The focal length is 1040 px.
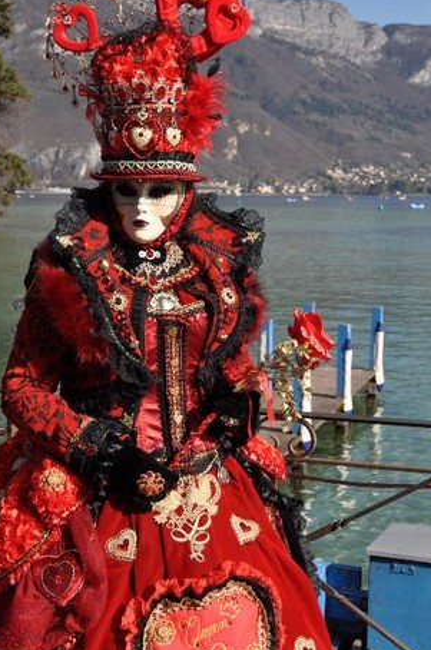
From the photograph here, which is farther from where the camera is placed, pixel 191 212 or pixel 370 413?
pixel 370 413

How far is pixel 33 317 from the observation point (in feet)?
10.2

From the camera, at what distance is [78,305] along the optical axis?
10.0 ft

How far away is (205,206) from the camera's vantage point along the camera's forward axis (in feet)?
11.4

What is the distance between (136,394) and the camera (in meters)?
3.13

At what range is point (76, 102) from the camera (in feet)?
11.0

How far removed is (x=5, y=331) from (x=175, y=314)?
32668 millimetres

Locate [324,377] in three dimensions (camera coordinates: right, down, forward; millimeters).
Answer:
(2490, 1196, 23799)

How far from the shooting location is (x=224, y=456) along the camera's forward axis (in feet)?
10.8

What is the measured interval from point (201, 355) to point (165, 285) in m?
0.25

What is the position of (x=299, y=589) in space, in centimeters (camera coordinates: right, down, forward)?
(26, 83, 324)

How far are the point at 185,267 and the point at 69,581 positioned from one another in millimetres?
1040

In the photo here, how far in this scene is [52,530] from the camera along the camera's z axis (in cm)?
299

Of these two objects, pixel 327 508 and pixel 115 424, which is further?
pixel 327 508

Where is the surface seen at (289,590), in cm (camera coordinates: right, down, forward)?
(23, 82, 320)

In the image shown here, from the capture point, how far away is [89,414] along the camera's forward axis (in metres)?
3.15

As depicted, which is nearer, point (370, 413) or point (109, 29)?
point (109, 29)

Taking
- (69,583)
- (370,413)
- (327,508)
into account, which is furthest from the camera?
(370,413)

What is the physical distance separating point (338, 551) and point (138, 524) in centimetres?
1327

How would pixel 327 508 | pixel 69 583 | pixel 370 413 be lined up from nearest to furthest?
pixel 69 583
pixel 327 508
pixel 370 413

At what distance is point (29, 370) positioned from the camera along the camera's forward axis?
310cm

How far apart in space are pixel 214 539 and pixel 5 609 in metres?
0.63

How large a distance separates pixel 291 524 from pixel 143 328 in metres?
0.86
